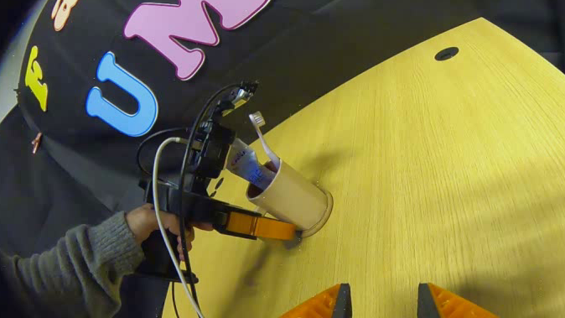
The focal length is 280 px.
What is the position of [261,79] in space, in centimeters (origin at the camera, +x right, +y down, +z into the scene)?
(-6.9, -24.3, 70.8)

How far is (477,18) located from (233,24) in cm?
57.6

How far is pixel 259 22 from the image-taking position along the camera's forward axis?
563 millimetres

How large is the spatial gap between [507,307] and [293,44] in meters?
0.675

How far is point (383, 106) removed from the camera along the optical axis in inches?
17.79

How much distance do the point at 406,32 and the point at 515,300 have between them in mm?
626

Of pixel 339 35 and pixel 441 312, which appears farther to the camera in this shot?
pixel 339 35

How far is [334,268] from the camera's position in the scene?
0.293 metres

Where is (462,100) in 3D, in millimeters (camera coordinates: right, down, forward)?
(241, -98, 301)

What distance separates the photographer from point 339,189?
1.284ft

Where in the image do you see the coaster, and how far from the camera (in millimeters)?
[321,218], 369 millimeters

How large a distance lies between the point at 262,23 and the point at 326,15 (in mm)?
150

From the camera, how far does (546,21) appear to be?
0.321 metres

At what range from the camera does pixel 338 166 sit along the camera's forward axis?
436 millimetres

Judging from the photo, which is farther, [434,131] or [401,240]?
[434,131]

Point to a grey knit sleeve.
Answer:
(68, 273)

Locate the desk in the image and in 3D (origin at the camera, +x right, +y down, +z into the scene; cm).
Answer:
(504, 196), at (19.4, 3.8, 17.6)

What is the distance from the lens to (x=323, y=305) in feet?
0.381

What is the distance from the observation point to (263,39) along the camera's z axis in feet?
1.975
